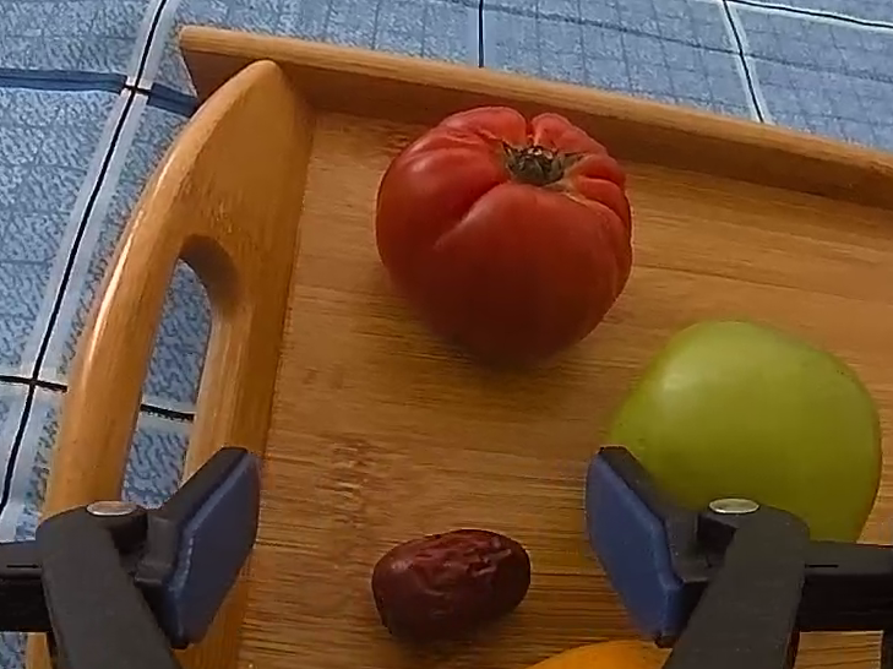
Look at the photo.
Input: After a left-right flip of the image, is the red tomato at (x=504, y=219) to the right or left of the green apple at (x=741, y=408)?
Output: right
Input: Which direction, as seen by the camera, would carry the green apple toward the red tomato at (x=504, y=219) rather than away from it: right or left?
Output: left
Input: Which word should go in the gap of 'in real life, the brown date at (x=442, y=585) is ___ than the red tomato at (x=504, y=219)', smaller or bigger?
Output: smaller
